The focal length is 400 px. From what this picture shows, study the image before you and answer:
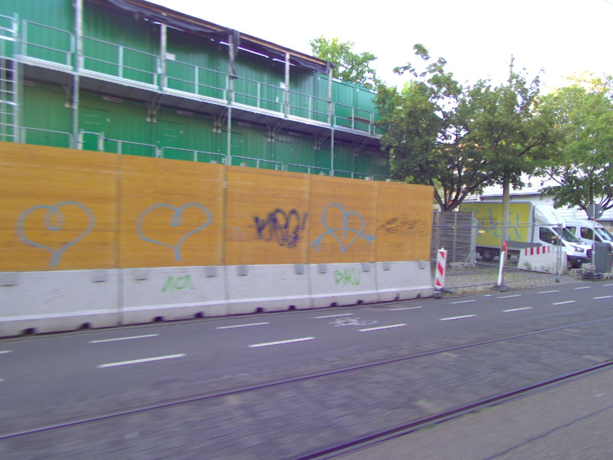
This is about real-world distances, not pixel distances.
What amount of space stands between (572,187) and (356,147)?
57.6 ft

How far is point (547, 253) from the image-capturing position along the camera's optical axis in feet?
59.3

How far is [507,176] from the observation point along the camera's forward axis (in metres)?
19.1

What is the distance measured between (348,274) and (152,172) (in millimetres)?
5040

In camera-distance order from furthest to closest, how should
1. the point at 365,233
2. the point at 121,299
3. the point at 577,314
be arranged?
the point at 365,233
the point at 577,314
the point at 121,299

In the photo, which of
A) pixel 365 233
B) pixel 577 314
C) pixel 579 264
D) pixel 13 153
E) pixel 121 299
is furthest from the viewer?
pixel 579 264

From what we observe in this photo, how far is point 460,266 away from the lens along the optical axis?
57.8 ft

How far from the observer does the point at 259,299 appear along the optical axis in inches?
340

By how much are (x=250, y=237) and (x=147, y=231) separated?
6.87ft

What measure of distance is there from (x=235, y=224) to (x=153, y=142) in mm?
7365

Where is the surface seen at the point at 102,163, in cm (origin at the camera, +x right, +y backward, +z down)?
(-361, -716, -113)

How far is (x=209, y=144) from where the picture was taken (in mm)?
15497

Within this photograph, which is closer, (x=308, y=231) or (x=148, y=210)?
(x=148, y=210)

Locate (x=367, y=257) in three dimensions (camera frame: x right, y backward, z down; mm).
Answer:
(1568, -10319, 672)

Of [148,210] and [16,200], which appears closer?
[16,200]

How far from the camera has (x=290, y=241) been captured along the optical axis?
9175 millimetres

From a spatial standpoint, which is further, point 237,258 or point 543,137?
point 543,137

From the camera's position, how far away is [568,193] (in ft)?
87.9

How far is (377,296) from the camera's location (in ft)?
33.8

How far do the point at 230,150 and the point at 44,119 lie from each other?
620 cm

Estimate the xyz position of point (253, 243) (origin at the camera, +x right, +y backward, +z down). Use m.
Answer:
(-1.15, -8.73, 0.28)

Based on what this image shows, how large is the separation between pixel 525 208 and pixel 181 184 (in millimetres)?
19308

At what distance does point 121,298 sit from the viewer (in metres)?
7.37
